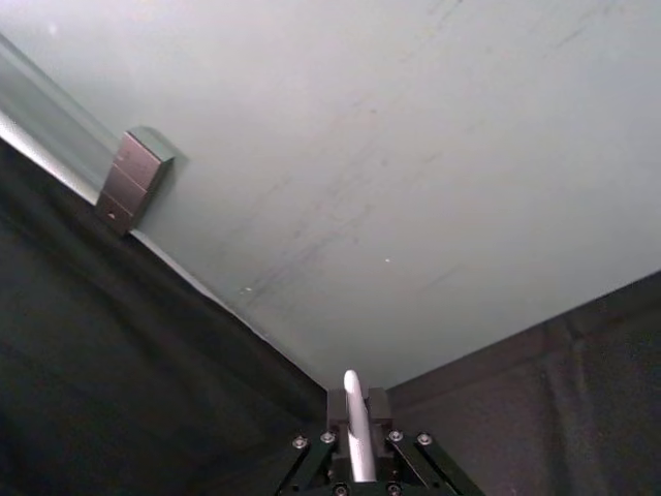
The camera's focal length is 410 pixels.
Distance, point x=24, y=456 to point x=516, y=158?
A) 1.944 m B) 1.010 m

B)

Quick one: depth of point x=516, y=158?
A) 0.604 m B) 1.294 m

A)

Depth-wise, point x=221, y=345 or point x=497, y=311: which comes first?
A) point x=497, y=311 B) point x=221, y=345

A)

From the camera's point of view, is point x=24, y=456 or point x=495, y=425 farther away?
A) point x=495, y=425 B) point x=24, y=456

B)

What's the as-the-crow-flies distance from point x=221, y=345 to point x=525, y=253?
A) 1.123 m B) 0.690 m

B)

Straight-line distance, point x=495, y=425 to point x=340, y=34?
A) 0.142 m B) 0.277 m C) 0.540 m D) 0.073 m

C)

